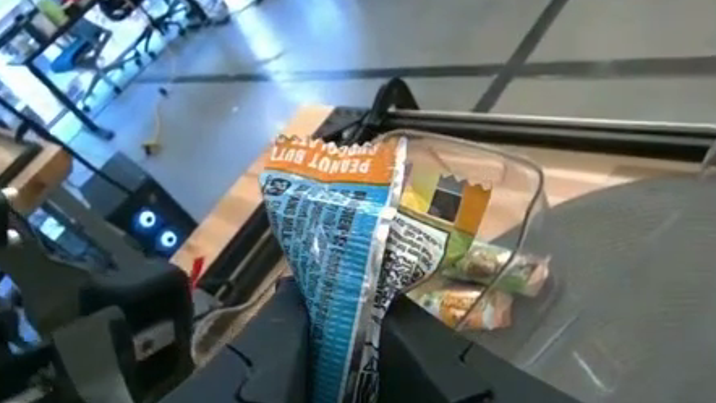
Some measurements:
Estimate how far the bar near (336, 251) lies from the point at (180, 60) in the physical scene. (in m)
4.71 m.
